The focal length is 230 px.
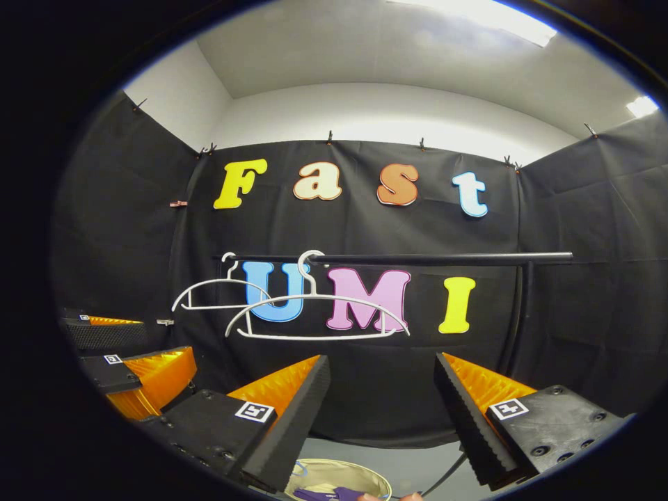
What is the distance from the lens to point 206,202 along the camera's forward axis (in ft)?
3.398

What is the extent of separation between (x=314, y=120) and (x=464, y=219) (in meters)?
1.177

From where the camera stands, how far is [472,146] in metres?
1.044

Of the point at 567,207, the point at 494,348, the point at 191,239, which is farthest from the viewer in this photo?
the point at 191,239

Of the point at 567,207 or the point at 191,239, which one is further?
the point at 191,239

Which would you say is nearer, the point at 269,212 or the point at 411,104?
the point at 269,212

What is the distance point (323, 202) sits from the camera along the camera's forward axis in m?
1.001

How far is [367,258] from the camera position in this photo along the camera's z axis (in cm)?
33.4

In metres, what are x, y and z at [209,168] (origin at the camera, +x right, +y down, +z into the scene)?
(-0.753, -0.528, 1.073)

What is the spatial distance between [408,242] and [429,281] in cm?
21.4

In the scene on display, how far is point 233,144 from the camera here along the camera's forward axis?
115.9 centimetres

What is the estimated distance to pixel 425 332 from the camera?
840mm

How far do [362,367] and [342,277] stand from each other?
46.7 cm

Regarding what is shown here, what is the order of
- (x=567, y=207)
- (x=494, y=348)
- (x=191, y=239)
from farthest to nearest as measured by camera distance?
(x=191, y=239) → (x=494, y=348) → (x=567, y=207)

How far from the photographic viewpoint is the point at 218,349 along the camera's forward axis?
954 millimetres

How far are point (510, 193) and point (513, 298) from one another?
26.15 inches

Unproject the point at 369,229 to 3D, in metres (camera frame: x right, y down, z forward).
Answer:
(0.154, -0.102, 0.954)

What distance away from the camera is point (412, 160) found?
0.996 metres

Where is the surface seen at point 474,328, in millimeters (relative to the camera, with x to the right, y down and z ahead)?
(627, 414, 809)

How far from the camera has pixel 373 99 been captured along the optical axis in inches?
51.30

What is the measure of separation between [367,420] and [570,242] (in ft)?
4.544

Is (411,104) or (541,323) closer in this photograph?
(541,323)

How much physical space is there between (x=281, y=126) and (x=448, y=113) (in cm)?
122.3
